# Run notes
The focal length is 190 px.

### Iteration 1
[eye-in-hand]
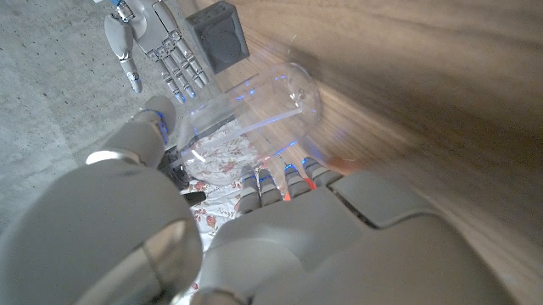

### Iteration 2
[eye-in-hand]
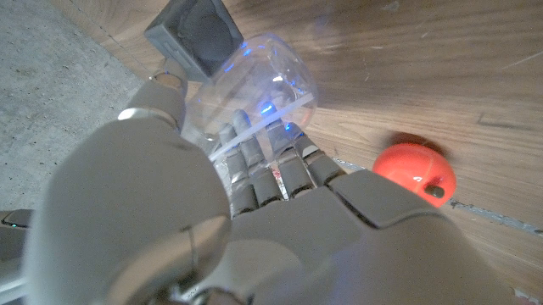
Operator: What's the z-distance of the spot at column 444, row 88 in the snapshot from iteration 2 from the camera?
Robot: Roughly 11.9cm.
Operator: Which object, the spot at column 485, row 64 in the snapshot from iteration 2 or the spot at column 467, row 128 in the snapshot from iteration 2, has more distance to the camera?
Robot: It would be the spot at column 467, row 128 in the snapshot from iteration 2.
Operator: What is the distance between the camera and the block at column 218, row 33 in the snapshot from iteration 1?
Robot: The depth is 22.5cm.
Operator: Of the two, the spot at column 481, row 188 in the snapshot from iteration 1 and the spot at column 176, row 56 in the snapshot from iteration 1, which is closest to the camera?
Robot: The spot at column 481, row 188 in the snapshot from iteration 1 sits closer.
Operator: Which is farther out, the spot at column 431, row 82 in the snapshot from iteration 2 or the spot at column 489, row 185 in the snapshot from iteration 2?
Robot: The spot at column 489, row 185 in the snapshot from iteration 2 is the more distant one.
